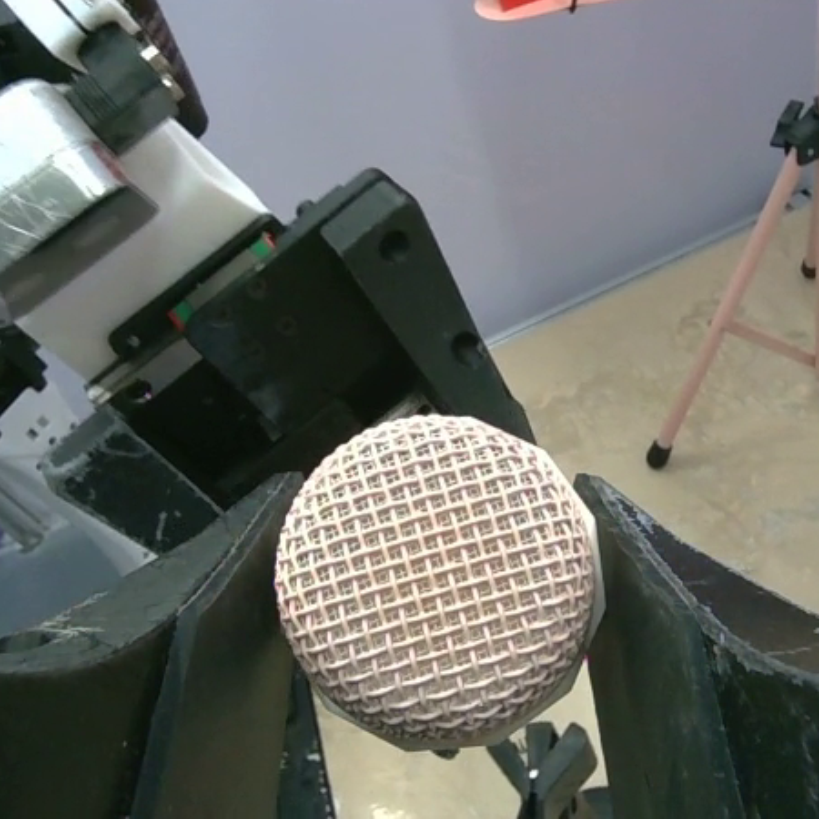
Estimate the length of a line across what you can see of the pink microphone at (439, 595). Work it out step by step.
Actual size: about 4.6 cm
Endpoints: (439, 417), (439, 748)
Apparent size = 748 - 417 = 331 px
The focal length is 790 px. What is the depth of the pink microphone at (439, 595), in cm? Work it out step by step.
Depth = focal length * actual size / apparent size = 790 * 4.6 / 331 = 11.0 cm
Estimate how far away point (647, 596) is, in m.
0.089
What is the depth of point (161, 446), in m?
0.182
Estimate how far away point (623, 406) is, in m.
0.797
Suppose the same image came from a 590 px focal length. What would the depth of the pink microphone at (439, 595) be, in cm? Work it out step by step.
Depth = focal length * actual size / apparent size = 590 * 4.6 / 331 = 8.2 cm
